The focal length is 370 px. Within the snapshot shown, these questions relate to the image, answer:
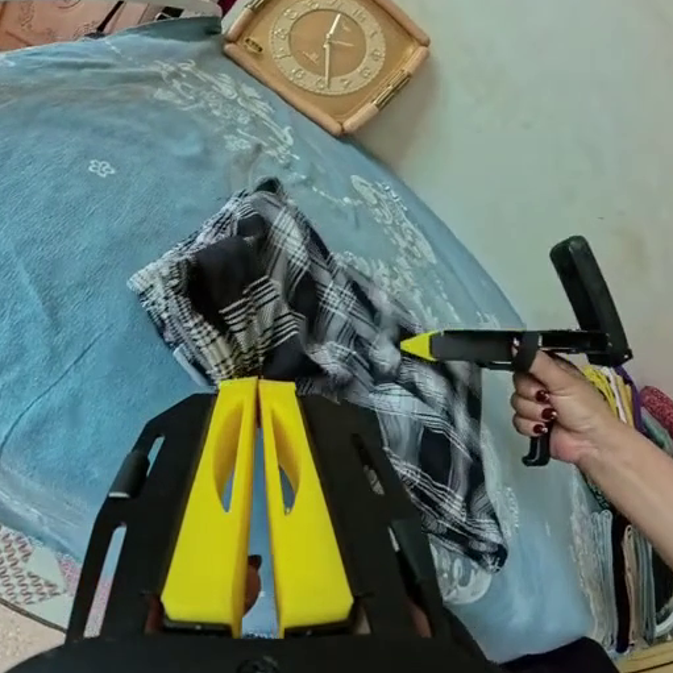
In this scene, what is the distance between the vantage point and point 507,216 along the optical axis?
128.8 centimetres

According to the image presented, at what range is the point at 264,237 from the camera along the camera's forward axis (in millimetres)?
318

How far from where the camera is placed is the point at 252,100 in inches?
29.17

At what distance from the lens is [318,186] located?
680 mm

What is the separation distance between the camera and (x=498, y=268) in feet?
4.697

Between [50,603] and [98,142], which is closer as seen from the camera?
[98,142]

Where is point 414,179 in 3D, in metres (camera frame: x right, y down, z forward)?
(0.282, -0.543, 1.248)

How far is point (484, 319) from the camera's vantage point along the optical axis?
40.03 inches

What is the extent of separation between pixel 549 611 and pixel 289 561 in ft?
2.544

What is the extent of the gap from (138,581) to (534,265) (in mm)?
1615

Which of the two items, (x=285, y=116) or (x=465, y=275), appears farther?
(x=465, y=275)

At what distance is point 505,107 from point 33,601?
1830 millimetres

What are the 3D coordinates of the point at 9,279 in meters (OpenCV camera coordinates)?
(-0.213, -0.049, 0.184)

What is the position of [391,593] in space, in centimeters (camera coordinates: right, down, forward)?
(1.3, 4.8, 6.0)

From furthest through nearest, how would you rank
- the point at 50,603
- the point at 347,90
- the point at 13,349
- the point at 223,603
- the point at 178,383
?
the point at 347,90, the point at 50,603, the point at 178,383, the point at 13,349, the point at 223,603

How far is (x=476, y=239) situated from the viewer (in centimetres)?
136.5

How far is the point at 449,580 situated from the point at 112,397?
371mm

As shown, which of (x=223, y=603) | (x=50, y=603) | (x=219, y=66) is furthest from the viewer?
(x=219, y=66)

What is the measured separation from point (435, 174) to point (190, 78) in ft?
2.852

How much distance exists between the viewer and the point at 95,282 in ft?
0.764

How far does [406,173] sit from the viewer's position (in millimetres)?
1237

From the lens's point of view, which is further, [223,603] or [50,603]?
[50,603]

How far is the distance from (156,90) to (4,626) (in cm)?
105.3
